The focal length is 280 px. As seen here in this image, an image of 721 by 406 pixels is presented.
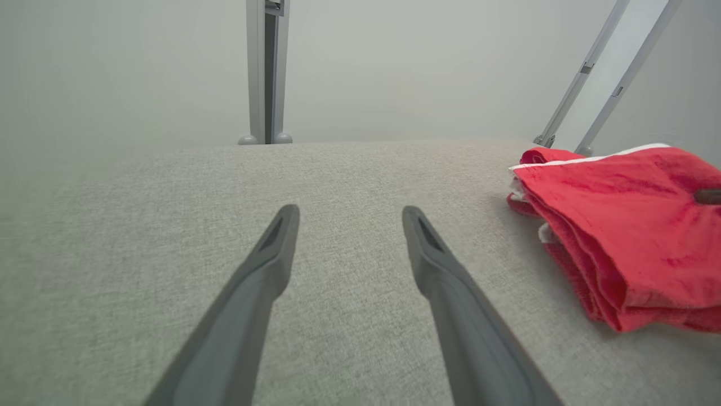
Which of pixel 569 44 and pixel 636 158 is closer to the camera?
pixel 636 158

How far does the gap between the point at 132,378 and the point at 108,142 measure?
1.739ft

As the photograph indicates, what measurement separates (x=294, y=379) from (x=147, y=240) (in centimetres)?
12.2

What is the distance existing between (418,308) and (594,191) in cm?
18.4

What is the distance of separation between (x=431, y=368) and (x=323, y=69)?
56.4 centimetres

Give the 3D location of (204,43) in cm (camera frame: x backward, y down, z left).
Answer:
(-45.2, -25.0, 26.1)

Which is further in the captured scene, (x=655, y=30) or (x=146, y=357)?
(x=655, y=30)

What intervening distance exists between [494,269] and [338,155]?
0.193 meters

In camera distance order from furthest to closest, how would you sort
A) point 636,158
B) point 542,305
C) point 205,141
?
point 205,141
point 636,158
point 542,305

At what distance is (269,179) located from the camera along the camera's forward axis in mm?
241

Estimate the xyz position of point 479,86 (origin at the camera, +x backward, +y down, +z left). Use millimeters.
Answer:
(-764, -295, -332)

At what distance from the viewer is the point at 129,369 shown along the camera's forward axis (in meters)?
0.108

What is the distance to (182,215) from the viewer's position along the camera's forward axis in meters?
0.185

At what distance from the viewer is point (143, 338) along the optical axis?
0.389 feet

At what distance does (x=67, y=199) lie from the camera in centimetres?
18.2

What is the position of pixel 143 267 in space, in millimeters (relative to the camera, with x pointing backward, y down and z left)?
(-147, 41, 119)

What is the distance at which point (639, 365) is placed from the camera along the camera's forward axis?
0.503 feet

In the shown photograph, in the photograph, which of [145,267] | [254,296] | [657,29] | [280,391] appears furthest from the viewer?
[657,29]

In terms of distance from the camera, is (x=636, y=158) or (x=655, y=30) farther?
(x=655, y=30)

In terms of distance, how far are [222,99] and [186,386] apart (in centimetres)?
56.1

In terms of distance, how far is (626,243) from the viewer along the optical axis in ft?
0.567

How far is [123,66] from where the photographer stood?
0.419m

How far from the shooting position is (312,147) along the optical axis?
0.329 m
